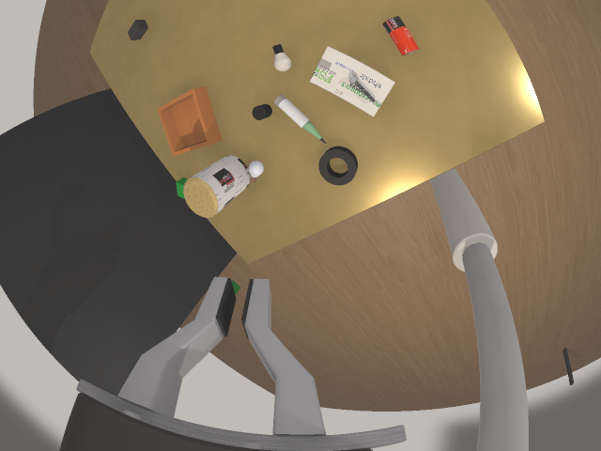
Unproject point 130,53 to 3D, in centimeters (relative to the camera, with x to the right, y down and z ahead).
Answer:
(-39.2, -39.8, 33.4)

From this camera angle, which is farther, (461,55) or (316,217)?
(316,217)

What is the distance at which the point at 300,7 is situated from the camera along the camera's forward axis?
228mm

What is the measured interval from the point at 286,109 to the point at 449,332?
196.5cm

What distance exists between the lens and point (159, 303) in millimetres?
545

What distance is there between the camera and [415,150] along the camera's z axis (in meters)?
0.300

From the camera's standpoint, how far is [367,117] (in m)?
0.299

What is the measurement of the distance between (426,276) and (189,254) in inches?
50.75

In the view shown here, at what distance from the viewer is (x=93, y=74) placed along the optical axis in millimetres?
1211

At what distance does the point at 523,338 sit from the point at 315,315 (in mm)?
1998

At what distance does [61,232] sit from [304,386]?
703mm

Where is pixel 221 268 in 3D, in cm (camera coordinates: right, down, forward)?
(-26.6, 14.3, 74.7)

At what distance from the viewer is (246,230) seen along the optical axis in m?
0.511

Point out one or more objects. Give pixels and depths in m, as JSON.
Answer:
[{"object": "box", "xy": [340, 75], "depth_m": 0.210}, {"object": "bulb", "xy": [281, 58], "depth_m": 0.266}, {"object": "cylinder", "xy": [262, 112], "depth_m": 0.319}, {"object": "bolt", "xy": [360, 86], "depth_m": 0.205}, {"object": "marker", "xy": [297, 116], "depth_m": 0.315}, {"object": "can", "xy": [216, 186], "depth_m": 0.340}]

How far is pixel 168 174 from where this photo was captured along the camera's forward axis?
2.335 feet

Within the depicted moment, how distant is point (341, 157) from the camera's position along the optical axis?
0.328 metres

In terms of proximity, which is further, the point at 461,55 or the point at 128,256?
the point at 128,256

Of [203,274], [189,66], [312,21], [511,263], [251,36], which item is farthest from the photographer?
[511,263]
